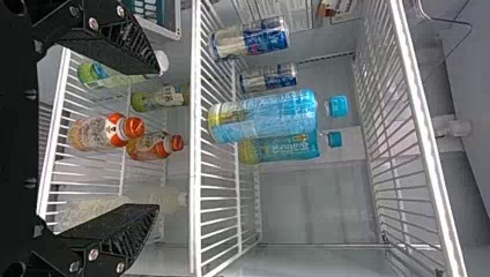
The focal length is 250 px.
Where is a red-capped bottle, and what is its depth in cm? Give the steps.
Pixel: (101, 133)
Edges: (69, 137), (143, 126)
Apparent size = √((143 - 69)² + (137 - 126)²) = 75 px
True size ≈ 14.4 cm
Depth = focal length × true size / apparent size = 250 × 14.4 / 75 = 48.0 cm
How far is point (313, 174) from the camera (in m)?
0.631
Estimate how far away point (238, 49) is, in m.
0.417
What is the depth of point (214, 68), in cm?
47.0
